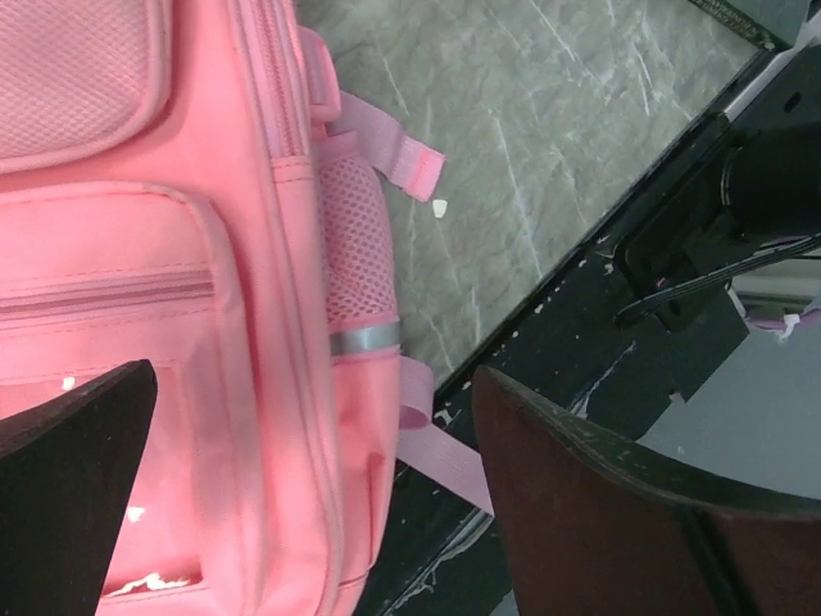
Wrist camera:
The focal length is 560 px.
Along the gripper's axis, how far is the bag at (49, 193) ahead of the jaws?
1. 0.01 metres
2. 0.03 metres
3. 0.11 metres
4. 0.05 metres
4. 0.05 metres
Check: the bag at (49, 193) lies to the left of the end effector?
1. No
2. Yes
2. Yes
